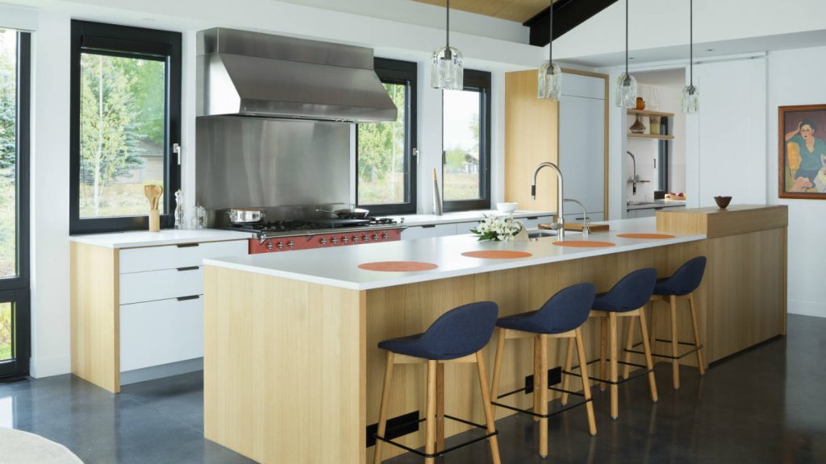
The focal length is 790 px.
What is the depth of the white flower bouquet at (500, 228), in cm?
475.8
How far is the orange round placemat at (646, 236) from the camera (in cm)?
513.3
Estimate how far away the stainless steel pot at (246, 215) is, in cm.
599.6
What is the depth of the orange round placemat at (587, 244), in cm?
457.4
